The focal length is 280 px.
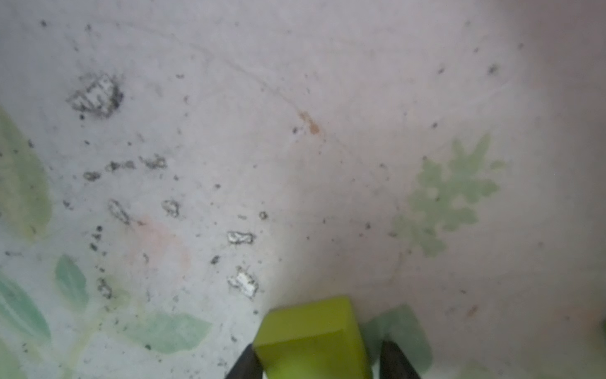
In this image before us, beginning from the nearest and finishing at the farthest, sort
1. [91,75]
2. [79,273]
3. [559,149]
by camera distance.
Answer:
[559,149] → [91,75] → [79,273]

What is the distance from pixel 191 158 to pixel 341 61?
5.1cm

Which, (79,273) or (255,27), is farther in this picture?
(79,273)

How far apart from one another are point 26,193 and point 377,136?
0.121m

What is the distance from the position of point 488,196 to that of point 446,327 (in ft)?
0.138

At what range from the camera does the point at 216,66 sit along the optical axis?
0.079 meters

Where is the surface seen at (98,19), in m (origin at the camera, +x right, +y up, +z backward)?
(-0.056, 0.044, -0.083)

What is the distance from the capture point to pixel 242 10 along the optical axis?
74mm

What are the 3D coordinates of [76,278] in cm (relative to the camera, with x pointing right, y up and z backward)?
(-8.5, -3.2, -11.0)

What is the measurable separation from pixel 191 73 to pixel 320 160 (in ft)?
0.140

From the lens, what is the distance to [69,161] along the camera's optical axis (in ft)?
0.318

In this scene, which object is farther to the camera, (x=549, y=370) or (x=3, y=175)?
(x=3, y=175)

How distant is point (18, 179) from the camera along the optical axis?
4.05 inches

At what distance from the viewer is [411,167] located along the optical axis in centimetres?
7.6

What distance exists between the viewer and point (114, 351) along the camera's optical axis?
117mm

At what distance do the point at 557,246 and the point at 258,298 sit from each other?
0.092 metres

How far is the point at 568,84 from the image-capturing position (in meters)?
0.063

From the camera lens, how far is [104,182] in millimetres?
96

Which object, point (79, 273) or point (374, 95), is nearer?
point (374, 95)

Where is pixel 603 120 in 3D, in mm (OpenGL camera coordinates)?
(74, 16, -64)

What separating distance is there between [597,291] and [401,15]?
9.1 centimetres

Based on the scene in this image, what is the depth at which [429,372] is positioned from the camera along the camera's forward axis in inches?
3.59

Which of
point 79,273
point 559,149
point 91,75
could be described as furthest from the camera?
point 79,273
